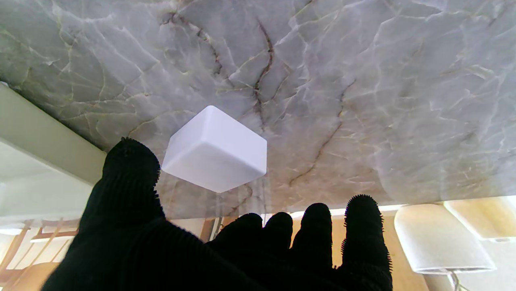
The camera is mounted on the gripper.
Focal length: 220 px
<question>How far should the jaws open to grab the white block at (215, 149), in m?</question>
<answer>0.076 m.</answer>
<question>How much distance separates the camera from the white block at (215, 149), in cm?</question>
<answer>14.3 cm.</answer>
